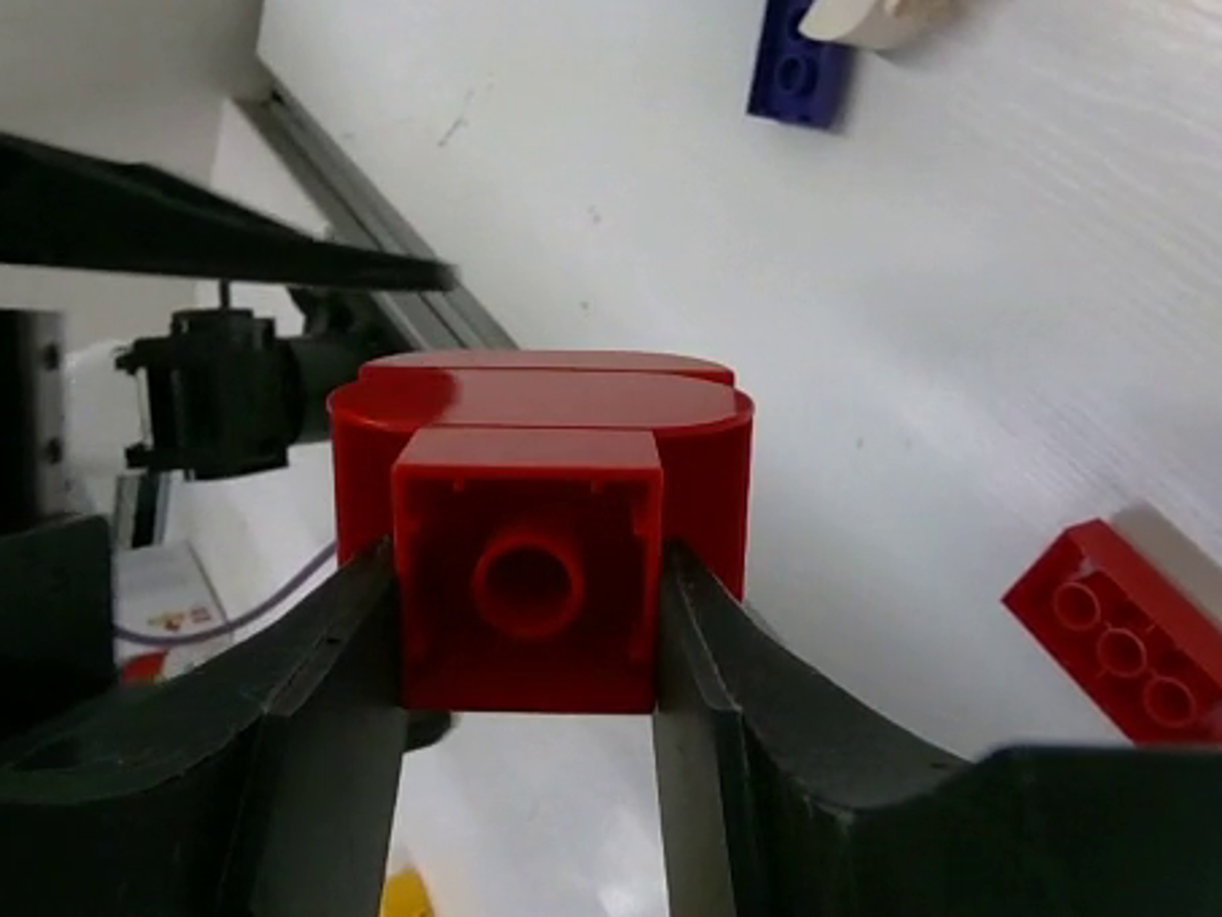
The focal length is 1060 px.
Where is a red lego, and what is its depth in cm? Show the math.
Location: (1104, 613)
Edges: (1096, 699), (1189, 601)
Span in pixels = sqrt((1189 - 1096)^2 + (699 - 601)^2) = 135 px
Physical span: about 3.5 cm
Depth = focal length * physical span / span in pixels = 1060 * 3.5 / 135 = 27.5 cm
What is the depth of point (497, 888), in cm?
58.5
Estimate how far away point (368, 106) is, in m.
0.623
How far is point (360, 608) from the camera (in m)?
0.110
